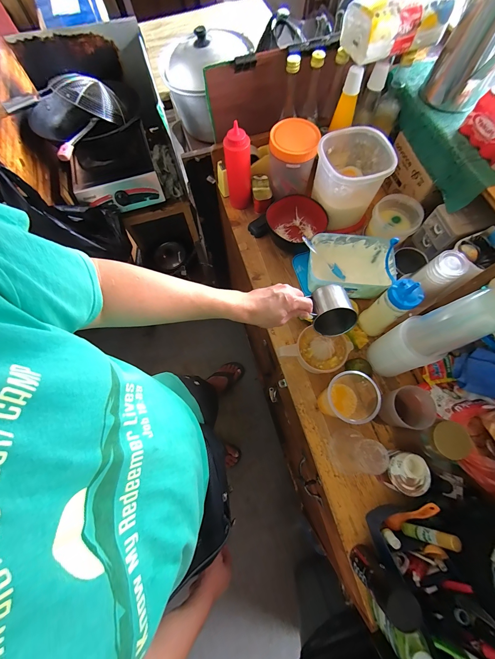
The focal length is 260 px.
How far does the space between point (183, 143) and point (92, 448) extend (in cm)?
136.3

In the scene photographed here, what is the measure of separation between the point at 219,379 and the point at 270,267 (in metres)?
0.83

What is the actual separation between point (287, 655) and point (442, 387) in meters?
1.36

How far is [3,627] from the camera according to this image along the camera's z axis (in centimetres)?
13.8

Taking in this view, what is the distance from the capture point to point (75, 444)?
205 millimetres

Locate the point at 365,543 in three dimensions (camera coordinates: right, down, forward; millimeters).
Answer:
(233, 421, 513)

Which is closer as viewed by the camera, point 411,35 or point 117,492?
point 117,492

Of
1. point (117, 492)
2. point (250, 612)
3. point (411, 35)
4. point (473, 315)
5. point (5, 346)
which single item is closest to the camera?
point (5, 346)

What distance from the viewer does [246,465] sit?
133.1 cm

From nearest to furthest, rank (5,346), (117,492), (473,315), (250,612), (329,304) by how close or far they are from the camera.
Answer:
(5,346) < (117,492) < (473,315) < (329,304) < (250,612)

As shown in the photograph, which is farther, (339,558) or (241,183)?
(241,183)

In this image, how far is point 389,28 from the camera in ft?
1.72

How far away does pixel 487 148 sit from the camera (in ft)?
1.78

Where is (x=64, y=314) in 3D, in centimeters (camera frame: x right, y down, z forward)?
(-20.0, -1.6, 28.5)

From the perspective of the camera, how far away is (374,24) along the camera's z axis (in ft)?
1.67

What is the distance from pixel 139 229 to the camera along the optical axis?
1.44 m

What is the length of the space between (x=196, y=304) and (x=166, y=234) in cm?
125.2

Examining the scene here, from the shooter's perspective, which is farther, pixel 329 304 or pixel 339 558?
pixel 339 558

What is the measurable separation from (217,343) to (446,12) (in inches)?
55.08

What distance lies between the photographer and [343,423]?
58.3 centimetres

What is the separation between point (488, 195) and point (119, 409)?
76.8 cm

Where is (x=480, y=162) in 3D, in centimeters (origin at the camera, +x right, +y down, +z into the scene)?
(49.6, -35.6, 55.5)

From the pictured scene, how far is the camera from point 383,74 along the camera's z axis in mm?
602
